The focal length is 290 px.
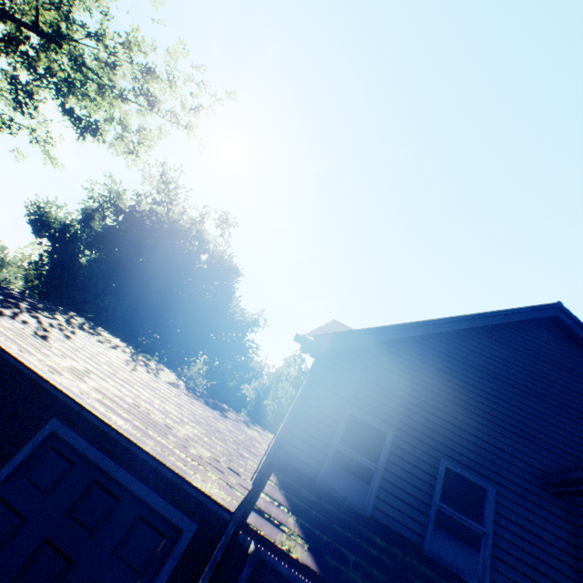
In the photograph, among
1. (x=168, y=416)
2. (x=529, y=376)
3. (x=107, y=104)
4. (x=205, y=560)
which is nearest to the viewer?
(x=205, y=560)

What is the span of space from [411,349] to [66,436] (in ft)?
24.7

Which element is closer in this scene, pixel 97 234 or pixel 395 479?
pixel 395 479

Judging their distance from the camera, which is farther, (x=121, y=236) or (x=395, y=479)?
(x=121, y=236)

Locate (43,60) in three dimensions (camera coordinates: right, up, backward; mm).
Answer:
(-8043, 7482, -9445)

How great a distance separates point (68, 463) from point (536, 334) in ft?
36.3

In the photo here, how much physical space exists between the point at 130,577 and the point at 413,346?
6880 millimetres

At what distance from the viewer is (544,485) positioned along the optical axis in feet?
18.5

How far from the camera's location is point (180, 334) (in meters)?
36.2

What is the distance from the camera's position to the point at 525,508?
212 inches

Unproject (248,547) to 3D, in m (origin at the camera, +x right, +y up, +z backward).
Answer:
(-0.55, -3.26, -3.70)

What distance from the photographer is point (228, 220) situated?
123ft

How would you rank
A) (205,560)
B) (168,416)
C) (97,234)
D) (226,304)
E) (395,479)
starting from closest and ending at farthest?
(205,560) < (395,479) < (168,416) < (97,234) < (226,304)

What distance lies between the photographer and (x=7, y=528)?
4719 millimetres

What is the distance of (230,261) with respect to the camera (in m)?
38.9

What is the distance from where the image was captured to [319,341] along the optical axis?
670cm

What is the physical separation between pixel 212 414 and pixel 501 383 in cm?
762

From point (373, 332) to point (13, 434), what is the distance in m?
7.52

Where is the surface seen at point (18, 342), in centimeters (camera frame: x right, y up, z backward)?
(-536, -99, -573)

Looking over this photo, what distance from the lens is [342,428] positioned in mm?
5941

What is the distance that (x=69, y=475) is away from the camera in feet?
17.1

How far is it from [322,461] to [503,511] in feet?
11.1

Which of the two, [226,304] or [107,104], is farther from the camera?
[226,304]
